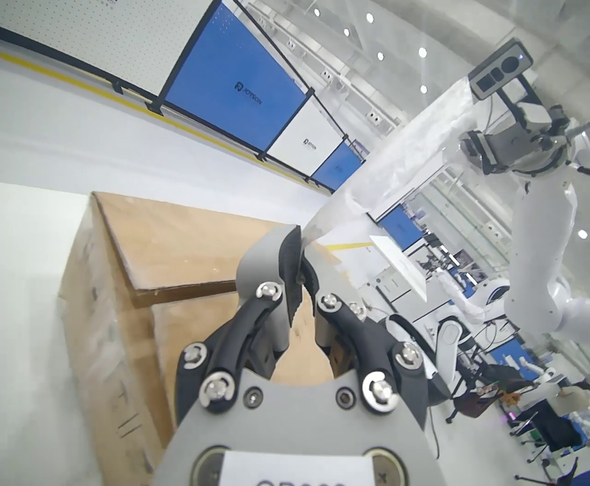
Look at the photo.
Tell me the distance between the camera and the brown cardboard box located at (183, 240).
0.2 metres
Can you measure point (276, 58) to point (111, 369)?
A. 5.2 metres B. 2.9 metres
B. 2.9 metres
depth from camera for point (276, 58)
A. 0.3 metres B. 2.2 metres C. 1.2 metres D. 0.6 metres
B. 2.2 metres
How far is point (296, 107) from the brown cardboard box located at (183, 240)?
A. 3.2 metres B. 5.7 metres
A. 3.2 metres
